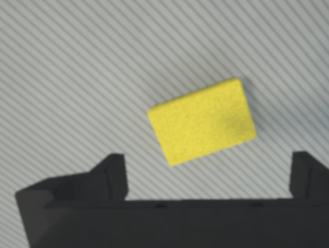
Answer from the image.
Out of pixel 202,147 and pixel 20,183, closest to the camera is pixel 202,147.
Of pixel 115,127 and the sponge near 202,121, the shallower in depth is the sponge near 202,121.
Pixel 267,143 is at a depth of 11.7 in.
